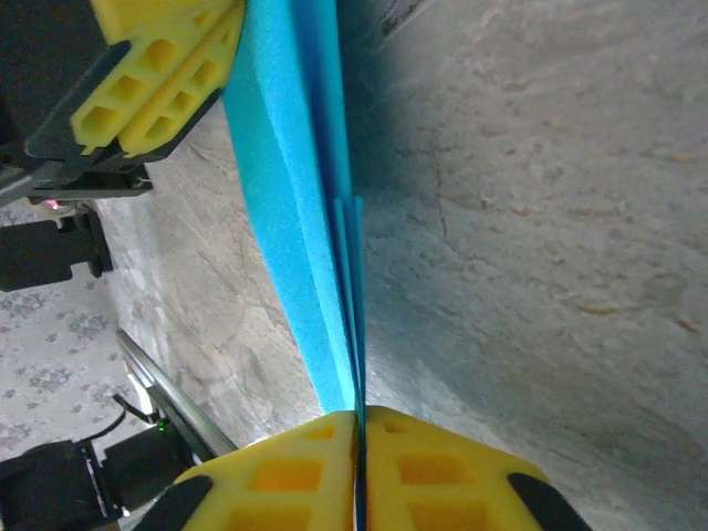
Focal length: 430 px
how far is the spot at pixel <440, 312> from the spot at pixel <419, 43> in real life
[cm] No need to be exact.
6 cm
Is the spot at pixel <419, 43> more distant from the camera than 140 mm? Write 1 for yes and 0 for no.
0
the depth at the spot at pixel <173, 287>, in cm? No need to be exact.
29 cm
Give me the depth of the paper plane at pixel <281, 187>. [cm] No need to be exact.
14 cm
